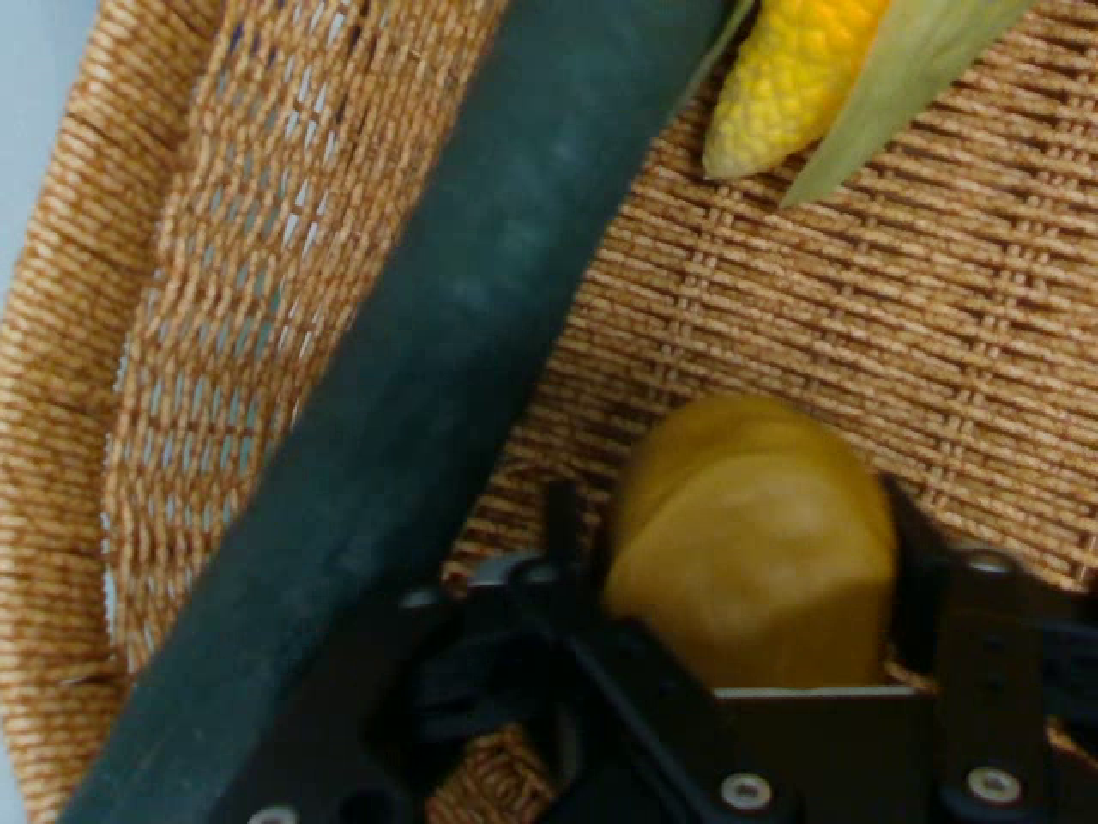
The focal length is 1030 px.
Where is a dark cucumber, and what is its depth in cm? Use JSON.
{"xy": [368, 493], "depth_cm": 16.5}
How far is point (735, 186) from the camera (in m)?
0.220
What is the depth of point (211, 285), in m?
0.211
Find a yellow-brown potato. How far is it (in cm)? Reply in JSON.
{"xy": [752, 541], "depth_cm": 15.3}
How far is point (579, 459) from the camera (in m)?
0.224
